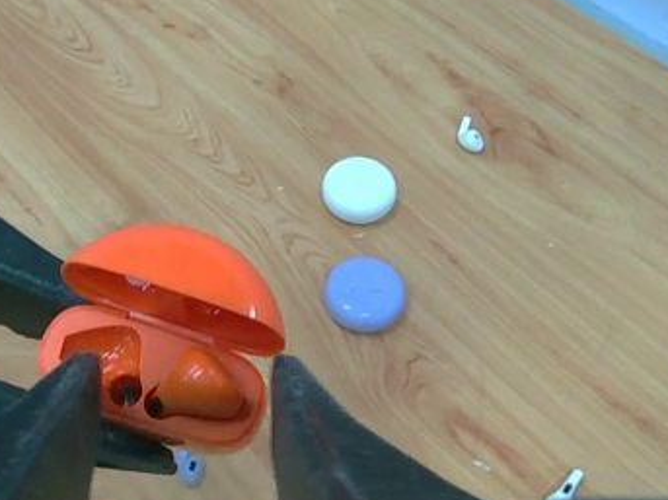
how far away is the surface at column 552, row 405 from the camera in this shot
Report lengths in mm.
463 millimeters
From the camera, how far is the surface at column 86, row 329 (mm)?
151 millimeters
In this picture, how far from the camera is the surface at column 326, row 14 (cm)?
63.5 centimeters
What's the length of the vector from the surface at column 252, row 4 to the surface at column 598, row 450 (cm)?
42.6 centimeters
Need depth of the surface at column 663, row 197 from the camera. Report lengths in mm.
559 millimeters
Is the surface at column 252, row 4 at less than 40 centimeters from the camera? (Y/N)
N
